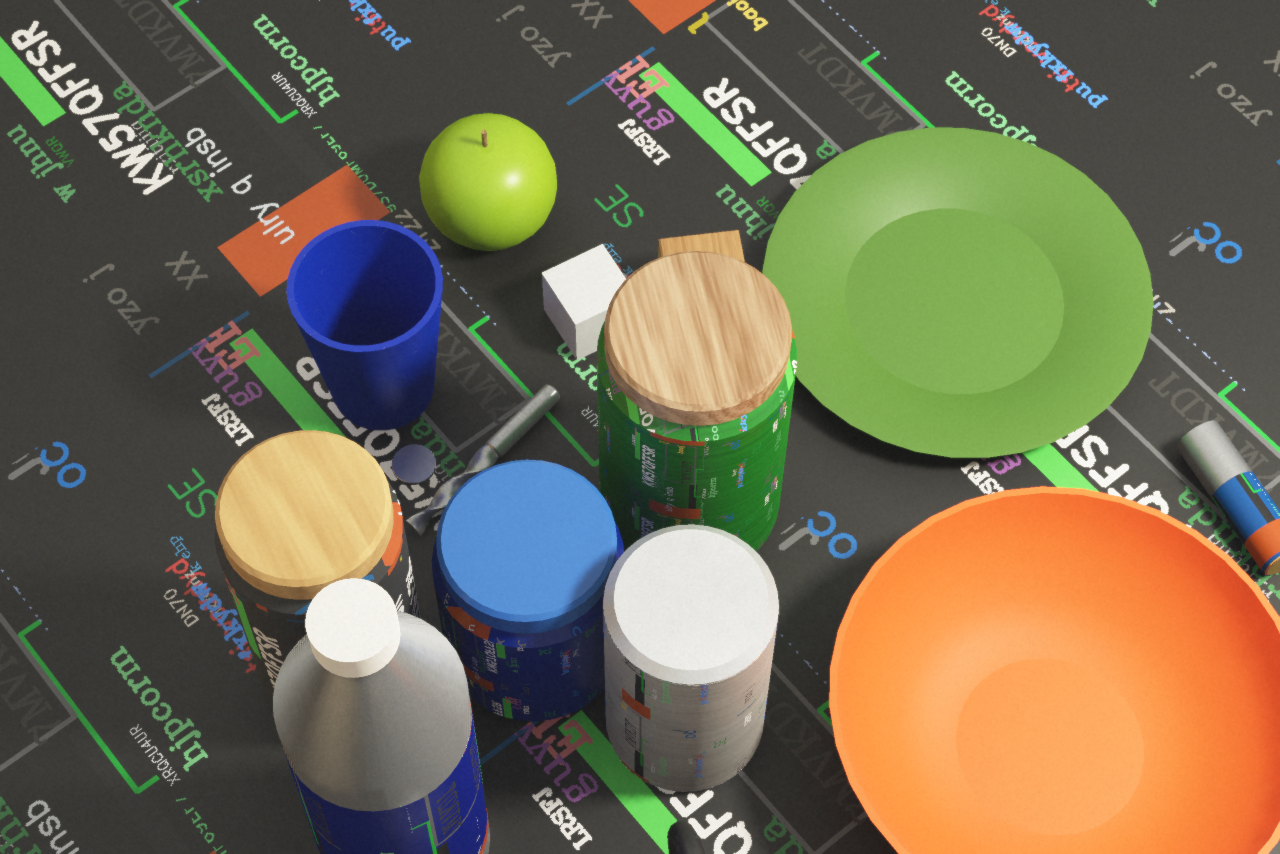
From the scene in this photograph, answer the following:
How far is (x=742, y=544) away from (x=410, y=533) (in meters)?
0.194

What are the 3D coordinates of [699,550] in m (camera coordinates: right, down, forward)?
(0.023, 0.047, 0.895)

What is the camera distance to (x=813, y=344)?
1067 millimetres

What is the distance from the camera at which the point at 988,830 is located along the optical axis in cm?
96.4

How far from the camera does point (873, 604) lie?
973 millimetres

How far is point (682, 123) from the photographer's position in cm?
114.1

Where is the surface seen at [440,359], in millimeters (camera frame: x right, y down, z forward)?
(-91, -31, 1077)

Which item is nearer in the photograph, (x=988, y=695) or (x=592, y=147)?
(x=988, y=695)

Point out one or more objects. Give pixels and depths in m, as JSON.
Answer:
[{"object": "can", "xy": [688, 655], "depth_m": 0.874}, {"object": "cup", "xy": [370, 306], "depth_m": 1.053}]

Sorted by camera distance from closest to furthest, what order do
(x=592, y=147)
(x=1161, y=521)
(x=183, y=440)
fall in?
(x=1161, y=521), (x=183, y=440), (x=592, y=147)

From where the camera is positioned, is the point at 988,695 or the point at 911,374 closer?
the point at 988,695

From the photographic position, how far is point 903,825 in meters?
0.943

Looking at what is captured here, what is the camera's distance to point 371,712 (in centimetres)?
79.7

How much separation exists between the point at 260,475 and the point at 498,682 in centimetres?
14.2

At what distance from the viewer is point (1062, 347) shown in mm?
1075

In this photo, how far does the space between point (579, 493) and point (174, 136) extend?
33.2 centimetres

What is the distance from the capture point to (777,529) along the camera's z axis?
3.398 ft

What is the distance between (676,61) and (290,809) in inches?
16.43
